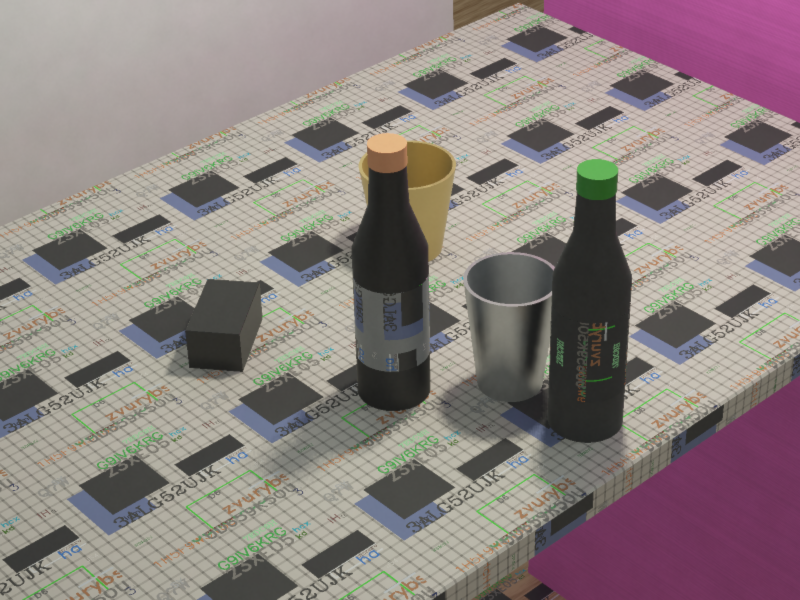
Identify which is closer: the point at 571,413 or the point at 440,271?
the point at 571,413

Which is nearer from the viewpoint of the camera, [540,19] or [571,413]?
[571,413]

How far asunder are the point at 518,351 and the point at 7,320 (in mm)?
461

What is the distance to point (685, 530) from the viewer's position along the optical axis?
2291mm

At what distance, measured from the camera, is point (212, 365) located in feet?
4.80

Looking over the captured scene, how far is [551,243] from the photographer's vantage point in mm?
1613

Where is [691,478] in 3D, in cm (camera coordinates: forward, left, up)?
(223.8, -37.3, -22.8)

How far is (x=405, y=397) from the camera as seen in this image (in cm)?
140.8

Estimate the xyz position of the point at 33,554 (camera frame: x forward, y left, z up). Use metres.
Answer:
(1.284, 0.269, -0.187)

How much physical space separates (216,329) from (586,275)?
1.081 feet

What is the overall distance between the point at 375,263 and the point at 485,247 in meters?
0.29

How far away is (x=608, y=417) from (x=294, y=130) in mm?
575

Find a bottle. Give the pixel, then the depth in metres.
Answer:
(391, 286), 1.345 metres

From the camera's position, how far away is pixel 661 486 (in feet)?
7.52

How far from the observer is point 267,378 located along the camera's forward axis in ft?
4.77

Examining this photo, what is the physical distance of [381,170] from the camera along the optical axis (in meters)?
1.30

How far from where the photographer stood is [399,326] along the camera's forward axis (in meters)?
1.37

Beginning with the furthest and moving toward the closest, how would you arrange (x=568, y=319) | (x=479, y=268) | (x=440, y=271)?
1. (x=440, y=271)
2. (x=479, y=268)
3. (x=568, y=319)
